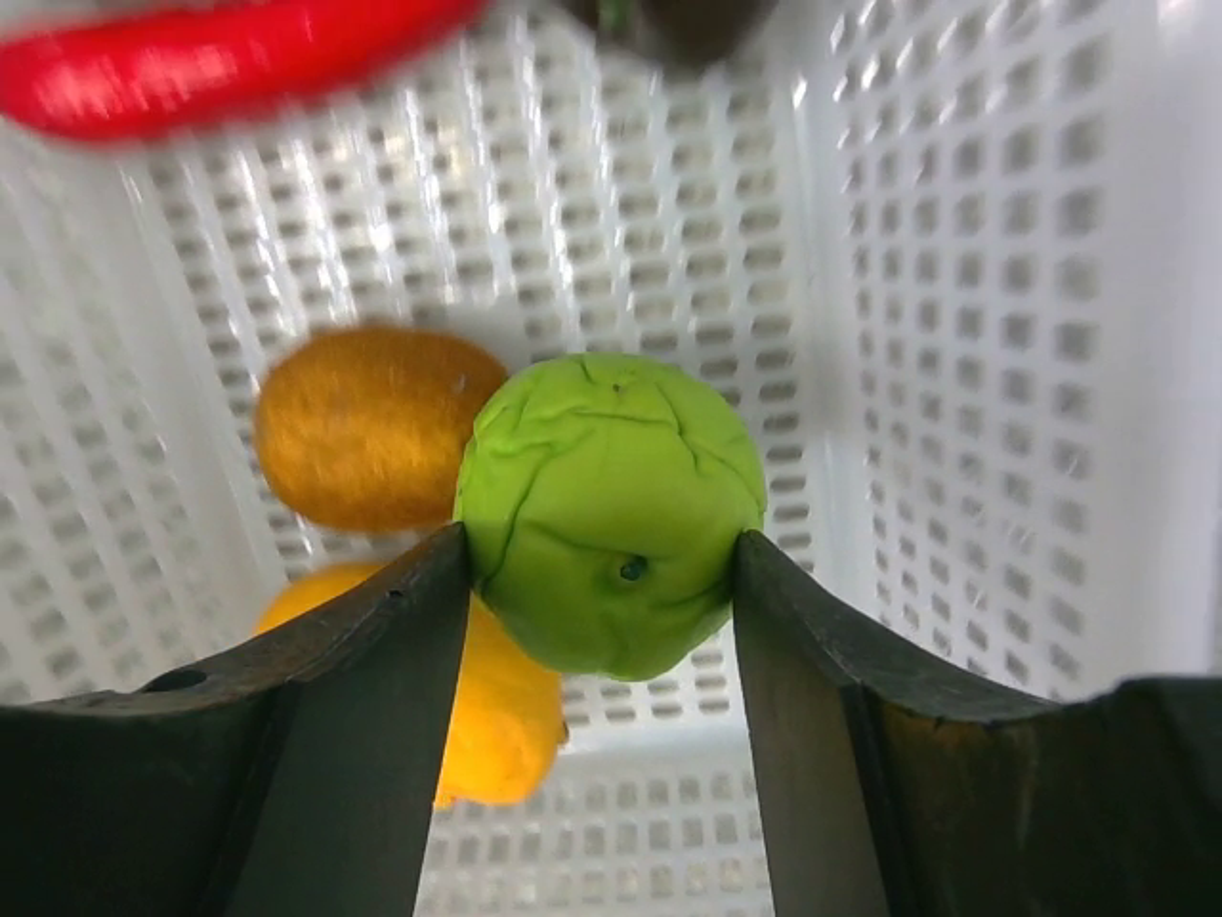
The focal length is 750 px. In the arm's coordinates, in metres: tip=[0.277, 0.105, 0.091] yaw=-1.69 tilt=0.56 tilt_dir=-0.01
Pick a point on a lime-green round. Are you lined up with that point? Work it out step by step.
Lime-green round: pixel (613, 476)
Going straight down, the gripper lands at: (599, 547)
Error right in the image: about 0.004 m
Error up in the image: about 0.020 m
Image right, in the arm's axes = (cos(yaw), sin(yaw)) = (cos(-1.69), sin(-1.69)) = (-0.119, -0.993)
Image up, in the arm's axes = (-sin(yaw), cos(yaw)) = (0.993, -0.119)
Move = error right * image right + error up * image up = 0.004 * (-0.119, -0.993) + 0.020 * (0.993, -0.119) = (0.019, -0.006) m
Target = tip + move = (0.277, 0.105) + (0.019, -0.006) = (0.296, 0.099) m
Length of the move = sqrt(0.019^2 + (-0.006)^2) = 0.01992 m
Lined up (within 0.02 m)? 0.01992 < 0.02, so yes
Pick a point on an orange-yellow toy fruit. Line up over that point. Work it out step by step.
Orange-yellow toy fruit: pixel (367, 411)
Going straight down, the gripper lands at: (599, 547)
Error right in the image: about -0.059 m
Error up in the image: about 0.019 m
Image right, in the arm's axes = (cos(yaw), sin(yaw)) = (cos(-1.69), sin(-1.69)) = (-0.119, -0.993)
Image up, in the arm's axes = (-sin(yaw), cos(yaw)) = (0.993, -0.119)
Move = error right * image right + error up * image up = -0.059 * (-0.119, -0.993) + 0.019 * (0.993, -0.119) = (0.026, 0.056) m
Target = tip + move = (0.277, 0.105) + (0.026, 0.056) = (0.303, 0.161) m
Length of the move = sqrt(0.026^2 + 0.056^2) = 0.062 m
Lined up already (within 0.02 m)? 0.062 >= 0.02, so no
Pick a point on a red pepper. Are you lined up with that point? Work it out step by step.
Red pepper: pixel (128, 77)
Going straight down, the gripper lands at: (599, 547)
Error right in the image: about -0.111 m
Error up in the image: about 0.093 m
Image right, in the arm's axes = (cos(yaw), sin(yaw)) = (cos(-1.69), sin(-1.69)) = (-0.119, -0.993)
Image up, in the arm's axes = (-sin(yaw), cos(yaw)) = (0.993, -0.119)
Move = error right * image right + error up * image up = -0.111 * (-0.119, -0.993) + 0.093 * (0.993, -0.119) = (0.106, 0.099) m
Target = tip + move = (0.277, 0.105) + (0.106, 0.099) = (0.383, 0.204) m
Length of the move = sqrt(0.106^2 + 0.099^2) = 0.145 m
Lined up (within 0.02 m)? 0.145 >= 0.02, so no
